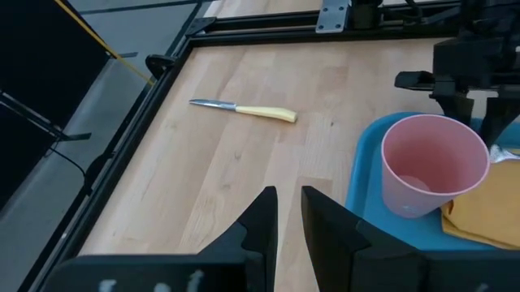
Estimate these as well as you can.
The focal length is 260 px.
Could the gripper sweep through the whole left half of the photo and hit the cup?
no
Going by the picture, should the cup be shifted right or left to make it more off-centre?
right
